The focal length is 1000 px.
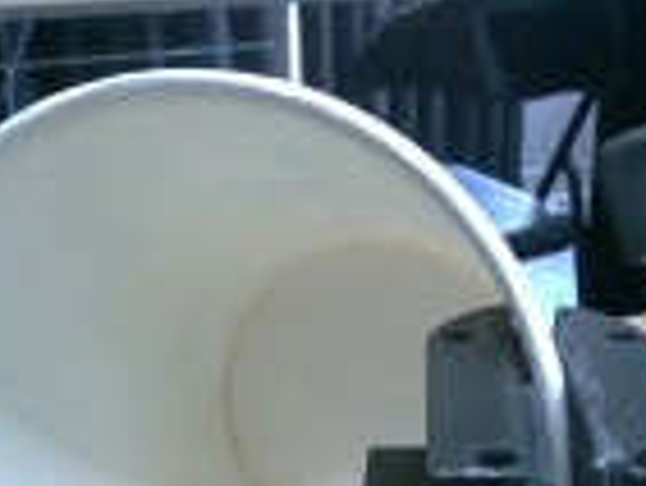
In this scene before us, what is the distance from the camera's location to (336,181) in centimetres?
14.1

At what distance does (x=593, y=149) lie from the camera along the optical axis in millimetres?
1510

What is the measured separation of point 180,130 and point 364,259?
0.166 feet

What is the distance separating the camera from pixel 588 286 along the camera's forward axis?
1.548 metres

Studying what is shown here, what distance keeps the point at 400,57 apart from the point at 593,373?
1.205 meters

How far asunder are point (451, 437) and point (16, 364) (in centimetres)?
8.6

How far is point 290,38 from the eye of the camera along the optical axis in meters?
1.838

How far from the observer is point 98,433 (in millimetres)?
164

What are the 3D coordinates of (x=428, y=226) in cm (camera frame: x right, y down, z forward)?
(1.6, -0.2, 15.0)

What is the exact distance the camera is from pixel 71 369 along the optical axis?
0.516 feet

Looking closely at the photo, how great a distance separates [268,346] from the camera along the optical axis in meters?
0.175

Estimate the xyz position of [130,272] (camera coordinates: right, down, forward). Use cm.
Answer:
(-2.9, 0.5, 15.7)

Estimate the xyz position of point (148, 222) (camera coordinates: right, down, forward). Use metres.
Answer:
(-0.025, -0.003, 0.149)

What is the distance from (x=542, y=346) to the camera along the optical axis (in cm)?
9.2

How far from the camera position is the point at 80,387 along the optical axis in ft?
0.524

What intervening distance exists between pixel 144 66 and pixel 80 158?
188.0cm

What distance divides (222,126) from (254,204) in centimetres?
3.2
